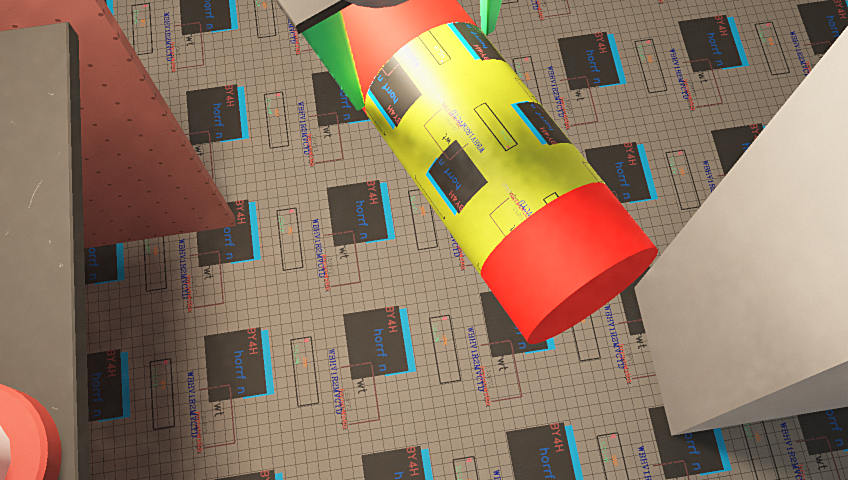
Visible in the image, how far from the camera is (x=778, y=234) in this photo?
36.81 inches

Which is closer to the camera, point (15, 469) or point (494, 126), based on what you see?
point (494, 126)

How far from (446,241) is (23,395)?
0.950m

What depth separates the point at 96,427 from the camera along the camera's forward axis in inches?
57.07

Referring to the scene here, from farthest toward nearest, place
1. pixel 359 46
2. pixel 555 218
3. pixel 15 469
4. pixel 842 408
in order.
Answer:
pixel 842 408, pixel 15 469, pixel 359 46, pixel 555 218

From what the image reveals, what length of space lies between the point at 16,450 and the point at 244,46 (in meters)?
1.171

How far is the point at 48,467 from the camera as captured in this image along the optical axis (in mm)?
674

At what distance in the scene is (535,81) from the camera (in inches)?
65.69

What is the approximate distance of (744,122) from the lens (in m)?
1.635

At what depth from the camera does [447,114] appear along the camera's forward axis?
0.406 metres

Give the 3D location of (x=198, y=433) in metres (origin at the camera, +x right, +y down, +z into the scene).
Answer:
(-0.386, 0.331, 1.445)

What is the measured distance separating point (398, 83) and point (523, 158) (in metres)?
0.076

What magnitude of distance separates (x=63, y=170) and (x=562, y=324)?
56.0 centimetres

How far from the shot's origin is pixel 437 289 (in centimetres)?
152.8

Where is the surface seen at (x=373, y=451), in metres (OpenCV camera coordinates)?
(-0.086, 0.359, 1.433)

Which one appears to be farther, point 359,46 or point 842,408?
point 842,408

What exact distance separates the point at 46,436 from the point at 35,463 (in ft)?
0.072

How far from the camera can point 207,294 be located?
5.011 feet

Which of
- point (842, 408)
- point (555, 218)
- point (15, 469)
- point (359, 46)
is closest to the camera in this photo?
point (555, 218)

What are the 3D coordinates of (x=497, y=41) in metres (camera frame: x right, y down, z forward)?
(0.148, -0.400, 1.700)

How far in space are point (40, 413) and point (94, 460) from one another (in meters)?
0.815

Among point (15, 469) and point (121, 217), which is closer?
point (15, 469)

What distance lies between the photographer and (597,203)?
38.7cm
